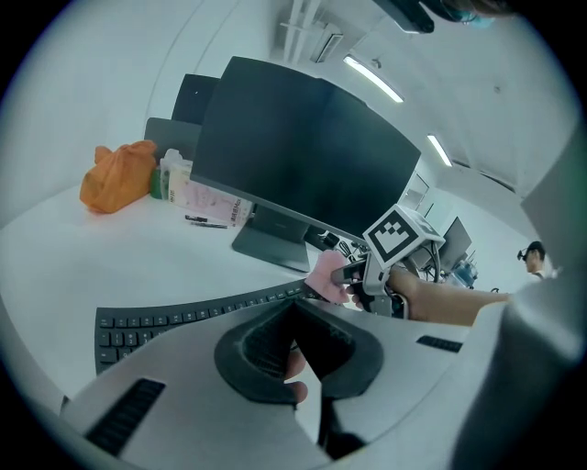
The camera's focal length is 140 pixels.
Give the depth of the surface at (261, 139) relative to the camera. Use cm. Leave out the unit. 26.2
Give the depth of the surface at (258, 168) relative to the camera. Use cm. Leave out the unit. 28.9
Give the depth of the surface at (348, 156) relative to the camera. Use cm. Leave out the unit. 28.2
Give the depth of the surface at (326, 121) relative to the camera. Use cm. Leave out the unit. 24.7
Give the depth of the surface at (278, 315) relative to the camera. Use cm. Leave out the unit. 8.4
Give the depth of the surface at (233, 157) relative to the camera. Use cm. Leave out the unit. 27.5
